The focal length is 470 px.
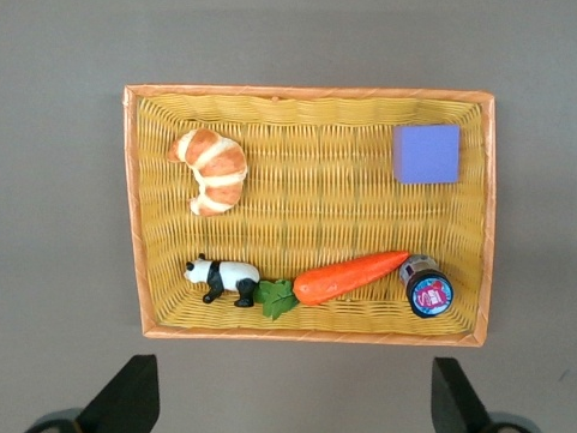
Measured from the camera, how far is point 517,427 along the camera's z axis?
10.4 centimetres

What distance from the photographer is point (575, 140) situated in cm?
53.1

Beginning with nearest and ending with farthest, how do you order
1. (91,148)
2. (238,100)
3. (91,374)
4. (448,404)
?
(448,404) < (238,100) < (91,148) < (91,374)

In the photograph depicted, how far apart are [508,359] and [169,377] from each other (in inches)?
17.49

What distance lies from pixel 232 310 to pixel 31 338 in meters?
0.28

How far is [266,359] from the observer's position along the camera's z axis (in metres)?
0.61

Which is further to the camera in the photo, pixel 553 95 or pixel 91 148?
pixel 91 148

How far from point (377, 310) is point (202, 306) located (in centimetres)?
21.4

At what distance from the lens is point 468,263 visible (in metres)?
0.53

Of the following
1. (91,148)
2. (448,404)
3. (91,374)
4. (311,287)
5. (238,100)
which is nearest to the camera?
(448,404)

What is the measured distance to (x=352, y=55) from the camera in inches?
21.22

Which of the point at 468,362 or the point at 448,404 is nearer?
the point at 448,404

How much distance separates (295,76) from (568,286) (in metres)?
0.43

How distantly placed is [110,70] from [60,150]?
118 mm

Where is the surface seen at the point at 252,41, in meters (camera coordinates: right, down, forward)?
(-0.042, -0.206, 0.547)

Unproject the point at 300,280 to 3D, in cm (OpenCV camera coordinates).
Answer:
(1.5, 7.5, 55.3)

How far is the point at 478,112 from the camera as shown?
0.48 meters

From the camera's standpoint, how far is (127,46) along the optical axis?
1.842ft

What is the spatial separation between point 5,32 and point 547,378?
2.626ft

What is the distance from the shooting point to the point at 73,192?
1.963ft

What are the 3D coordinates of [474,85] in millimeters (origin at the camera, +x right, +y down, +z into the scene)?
(220, -155, 531)

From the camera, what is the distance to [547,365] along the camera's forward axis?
0.58 metres
